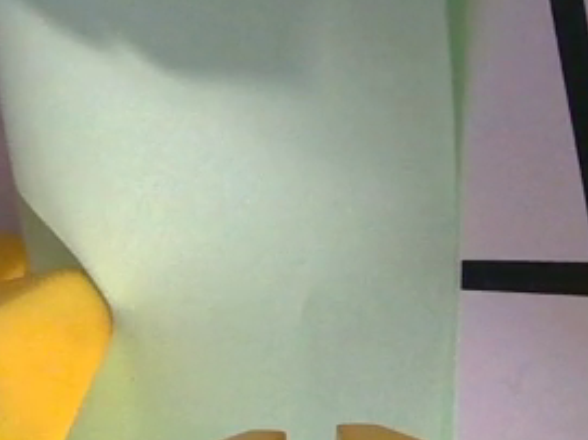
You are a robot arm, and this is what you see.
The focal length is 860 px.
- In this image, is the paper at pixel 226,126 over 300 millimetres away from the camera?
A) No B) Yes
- A) No
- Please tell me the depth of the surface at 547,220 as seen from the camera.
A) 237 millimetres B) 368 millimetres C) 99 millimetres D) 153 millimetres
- C) 99 millimetres
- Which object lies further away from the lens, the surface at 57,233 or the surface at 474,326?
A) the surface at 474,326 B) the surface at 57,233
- B) the surface at 57,233
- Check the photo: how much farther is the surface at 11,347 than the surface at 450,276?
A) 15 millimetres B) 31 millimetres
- B) 31 millimetres
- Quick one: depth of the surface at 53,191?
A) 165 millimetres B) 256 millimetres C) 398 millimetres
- A) 165 millimetres
